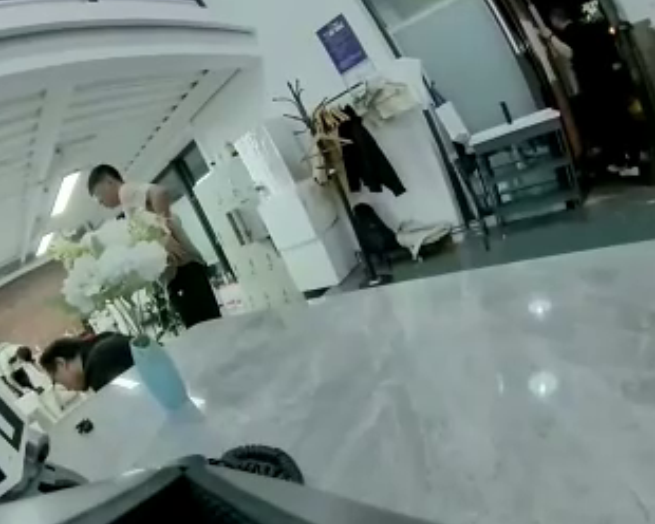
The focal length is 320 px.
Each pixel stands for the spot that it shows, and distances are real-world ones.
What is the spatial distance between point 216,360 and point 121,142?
3568 millimetres

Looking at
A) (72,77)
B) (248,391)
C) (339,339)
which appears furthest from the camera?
(72,77)

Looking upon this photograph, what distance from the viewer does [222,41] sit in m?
2.400

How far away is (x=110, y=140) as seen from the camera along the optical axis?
2.793 metres

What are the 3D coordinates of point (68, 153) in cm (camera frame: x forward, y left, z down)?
(237.3, 240.3, -119.0)

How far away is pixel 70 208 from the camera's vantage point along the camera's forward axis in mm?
2833

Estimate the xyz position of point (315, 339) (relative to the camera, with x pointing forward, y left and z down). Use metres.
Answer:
(0.488, 0.014, 0.116)

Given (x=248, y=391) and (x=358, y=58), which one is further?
(x=358, y=58)

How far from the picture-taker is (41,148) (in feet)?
6.349

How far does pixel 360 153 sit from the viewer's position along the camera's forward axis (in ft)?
8.504

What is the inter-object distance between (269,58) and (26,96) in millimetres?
2067

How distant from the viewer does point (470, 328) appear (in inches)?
14.87

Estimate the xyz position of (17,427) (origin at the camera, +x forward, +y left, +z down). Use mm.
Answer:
(133, 208, 120)

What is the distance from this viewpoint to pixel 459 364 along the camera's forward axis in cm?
32.5

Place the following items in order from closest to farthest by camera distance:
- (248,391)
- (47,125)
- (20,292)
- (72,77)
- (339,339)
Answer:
(248,391) < (339,339) < (72,77) < (47,125) < (20,292)

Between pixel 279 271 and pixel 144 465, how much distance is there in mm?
2811

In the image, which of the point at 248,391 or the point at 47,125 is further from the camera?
the point at 47,125

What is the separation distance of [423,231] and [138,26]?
261.0 centimetres

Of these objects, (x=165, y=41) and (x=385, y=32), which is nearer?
(x=165, y=41)

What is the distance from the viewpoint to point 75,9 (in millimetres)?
1302

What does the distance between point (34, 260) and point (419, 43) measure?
14.861 ft

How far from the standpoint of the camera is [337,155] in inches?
101.68

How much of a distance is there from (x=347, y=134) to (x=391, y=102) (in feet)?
1.335
